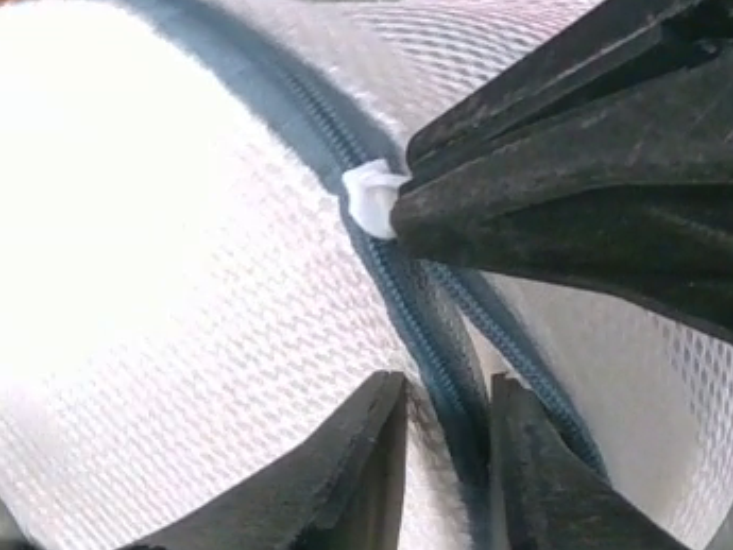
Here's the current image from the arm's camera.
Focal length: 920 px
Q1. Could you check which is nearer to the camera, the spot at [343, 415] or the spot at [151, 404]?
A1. The spot at [343, 415]

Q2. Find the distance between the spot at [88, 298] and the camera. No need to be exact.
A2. 16 centimetres

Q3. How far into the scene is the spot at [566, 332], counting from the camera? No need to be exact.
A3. 14 centimetres

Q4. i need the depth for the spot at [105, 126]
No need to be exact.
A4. 14 centimetres

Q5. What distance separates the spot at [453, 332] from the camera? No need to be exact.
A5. 13 centimetres

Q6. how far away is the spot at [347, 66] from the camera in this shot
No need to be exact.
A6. 14 centimetres

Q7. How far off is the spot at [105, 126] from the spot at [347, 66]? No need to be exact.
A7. 4 centimetres

